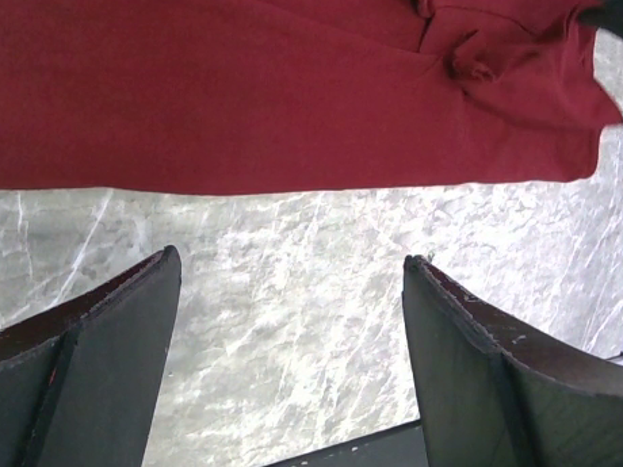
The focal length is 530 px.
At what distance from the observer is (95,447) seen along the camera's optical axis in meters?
0.10

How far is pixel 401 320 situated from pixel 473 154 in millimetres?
146

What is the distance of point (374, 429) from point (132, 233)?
280 mm

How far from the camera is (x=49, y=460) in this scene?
0.260 feet

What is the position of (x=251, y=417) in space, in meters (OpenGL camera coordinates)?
(-0.041, -0.124, -0.364)

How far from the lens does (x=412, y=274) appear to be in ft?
0.46

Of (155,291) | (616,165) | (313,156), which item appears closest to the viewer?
(155,291)

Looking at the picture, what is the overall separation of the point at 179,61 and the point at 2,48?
81mm

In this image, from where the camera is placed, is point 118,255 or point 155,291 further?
point 118,255

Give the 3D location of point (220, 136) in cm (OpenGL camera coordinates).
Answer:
(-5.0, 5.4, -29.1)

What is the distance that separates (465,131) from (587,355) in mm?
343

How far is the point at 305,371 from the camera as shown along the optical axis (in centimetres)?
38.6

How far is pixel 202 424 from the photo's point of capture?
1.114 feet

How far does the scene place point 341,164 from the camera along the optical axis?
13.63 inches

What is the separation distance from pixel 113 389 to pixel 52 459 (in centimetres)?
2.3

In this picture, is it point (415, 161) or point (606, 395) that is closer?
point (606, 395)

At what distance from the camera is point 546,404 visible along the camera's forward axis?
0.06m

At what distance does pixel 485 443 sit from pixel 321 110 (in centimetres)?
27.0

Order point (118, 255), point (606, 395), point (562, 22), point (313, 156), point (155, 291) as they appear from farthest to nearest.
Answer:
point (562, 22), point (313, 156), point (118, 255), point (155, 291), point (606, 395)

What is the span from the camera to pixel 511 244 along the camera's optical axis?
0.52 m

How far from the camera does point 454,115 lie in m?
0.39

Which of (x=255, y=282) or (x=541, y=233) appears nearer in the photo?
(x=255, y=282)

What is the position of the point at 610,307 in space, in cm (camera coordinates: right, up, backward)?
(40.9, -10.2, -72.8)
